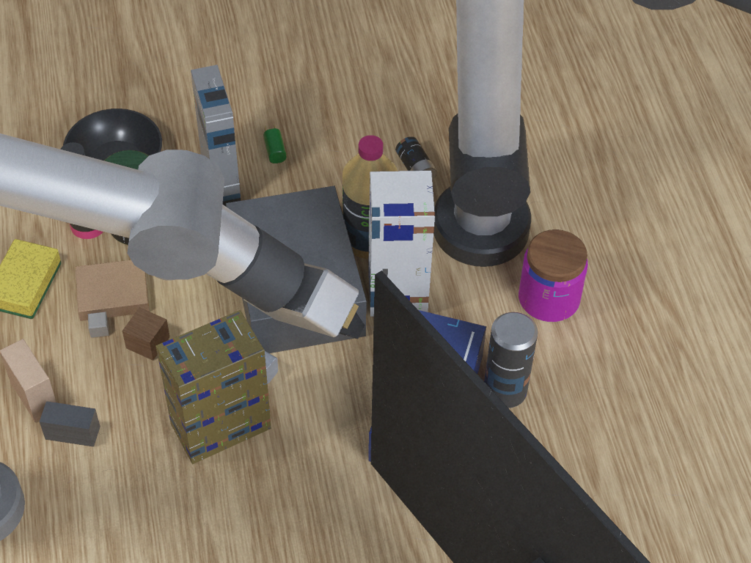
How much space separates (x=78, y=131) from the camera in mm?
2001

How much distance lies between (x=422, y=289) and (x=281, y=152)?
0.312 m

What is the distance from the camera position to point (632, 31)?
2166mm

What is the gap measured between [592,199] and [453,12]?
1.292ft

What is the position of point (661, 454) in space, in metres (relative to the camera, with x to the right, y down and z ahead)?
(0.336, 0.203, 1.750)

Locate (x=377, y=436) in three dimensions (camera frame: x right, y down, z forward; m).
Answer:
(0.002, 0.165, 1.584)

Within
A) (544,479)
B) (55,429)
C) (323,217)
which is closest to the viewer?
(544,479)

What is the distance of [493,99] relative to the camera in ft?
5.550

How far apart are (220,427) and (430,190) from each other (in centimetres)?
36.6

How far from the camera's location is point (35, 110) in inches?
81.06

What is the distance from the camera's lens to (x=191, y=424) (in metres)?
1.664

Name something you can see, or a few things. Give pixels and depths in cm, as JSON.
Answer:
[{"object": "sponge", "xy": [26, 277], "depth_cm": 185.2}, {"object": "block", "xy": [70, 424], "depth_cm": 171.6}]

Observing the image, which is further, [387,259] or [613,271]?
[613,271]

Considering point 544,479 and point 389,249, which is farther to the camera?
point 389,249

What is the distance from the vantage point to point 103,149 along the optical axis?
2.013m

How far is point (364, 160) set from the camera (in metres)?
1.794

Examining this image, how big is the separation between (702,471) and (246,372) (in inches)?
21.59

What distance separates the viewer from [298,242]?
72.14 inches
